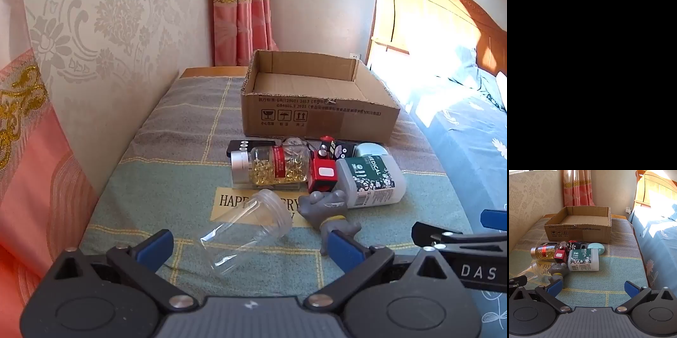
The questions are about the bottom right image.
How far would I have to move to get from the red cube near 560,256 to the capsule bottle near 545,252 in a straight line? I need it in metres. 0.053 metres
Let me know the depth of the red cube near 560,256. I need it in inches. 10.1 inches
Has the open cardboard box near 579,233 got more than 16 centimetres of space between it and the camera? yep
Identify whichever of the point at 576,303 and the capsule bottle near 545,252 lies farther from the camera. the capsule bottle near 545,252
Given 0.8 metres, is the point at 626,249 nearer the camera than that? yep
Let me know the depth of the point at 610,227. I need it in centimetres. 31.1 centimetres
